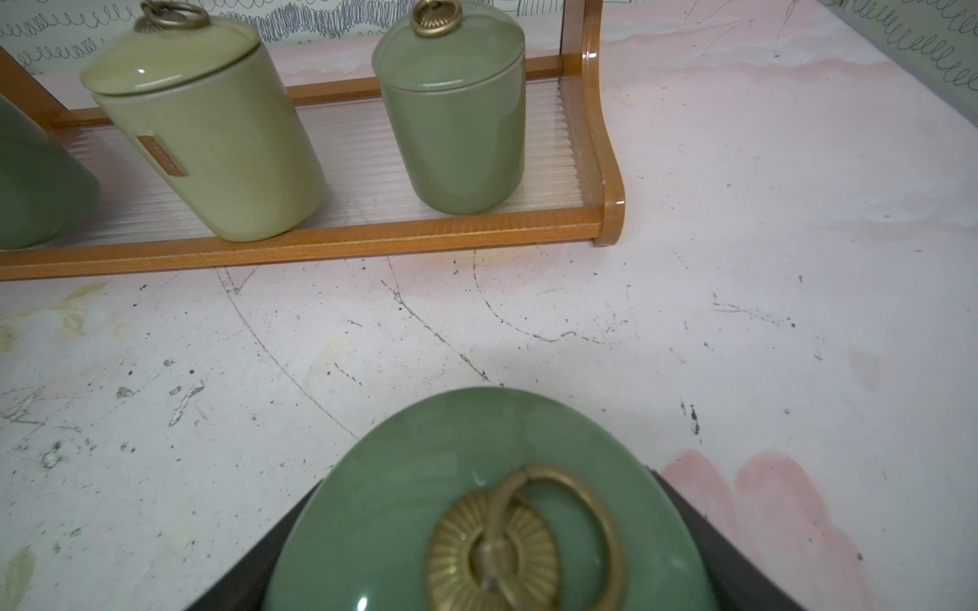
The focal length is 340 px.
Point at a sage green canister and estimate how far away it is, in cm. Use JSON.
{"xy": [450, 58], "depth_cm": 14.6}
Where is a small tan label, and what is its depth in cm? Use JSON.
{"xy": [147, 141], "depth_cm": 16.1}
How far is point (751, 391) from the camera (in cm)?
16.2
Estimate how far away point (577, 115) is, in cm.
23.6
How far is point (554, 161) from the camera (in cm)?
25.6
